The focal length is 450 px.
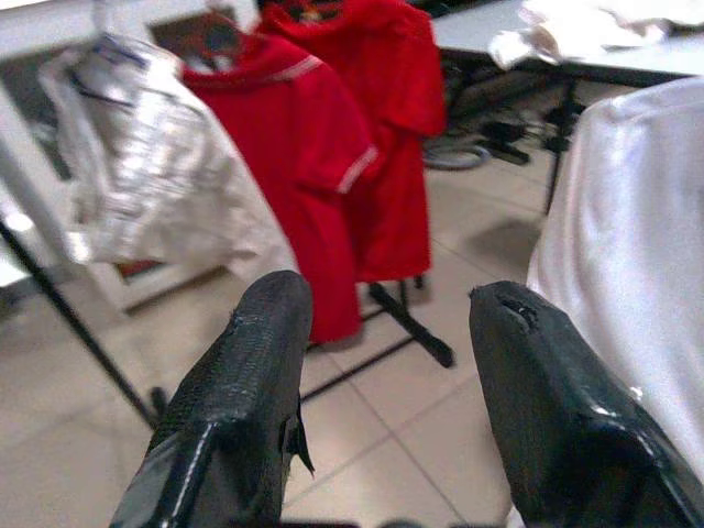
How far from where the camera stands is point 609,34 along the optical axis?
625 mm

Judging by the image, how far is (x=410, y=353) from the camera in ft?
3.579

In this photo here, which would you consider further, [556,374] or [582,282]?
[582,282]

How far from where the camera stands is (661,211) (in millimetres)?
309

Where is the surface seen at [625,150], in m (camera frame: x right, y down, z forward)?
(0.196, -0.087, 0.318)

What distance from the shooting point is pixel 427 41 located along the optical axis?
712 millimetres

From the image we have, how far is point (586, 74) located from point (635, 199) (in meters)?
0.356

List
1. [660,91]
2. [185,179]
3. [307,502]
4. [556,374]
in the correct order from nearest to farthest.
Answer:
[556,374] → [660,91] → [185,179] → [307,502]

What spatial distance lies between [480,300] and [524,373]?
0.086ft

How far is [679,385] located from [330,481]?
2.373 feet

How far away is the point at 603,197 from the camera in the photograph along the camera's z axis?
0.335 metres

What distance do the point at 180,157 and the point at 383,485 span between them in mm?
691

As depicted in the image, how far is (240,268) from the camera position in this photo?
77.7cm

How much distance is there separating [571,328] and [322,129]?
2.158 feet

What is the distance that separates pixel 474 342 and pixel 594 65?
24.79 inches

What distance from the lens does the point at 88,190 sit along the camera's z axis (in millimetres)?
614

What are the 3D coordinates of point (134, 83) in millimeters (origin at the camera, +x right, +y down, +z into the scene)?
(-301, -253, 593)

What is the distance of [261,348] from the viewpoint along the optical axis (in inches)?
2.66

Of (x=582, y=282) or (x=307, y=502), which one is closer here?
(x=582, y=282)

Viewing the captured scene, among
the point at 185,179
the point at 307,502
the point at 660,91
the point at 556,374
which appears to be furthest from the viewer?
the point at 307,502

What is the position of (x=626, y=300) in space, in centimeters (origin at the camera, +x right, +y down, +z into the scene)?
(20.1, 2.4, 32.7)

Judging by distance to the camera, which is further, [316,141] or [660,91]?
[316,141]

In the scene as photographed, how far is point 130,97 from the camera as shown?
0.592 metres
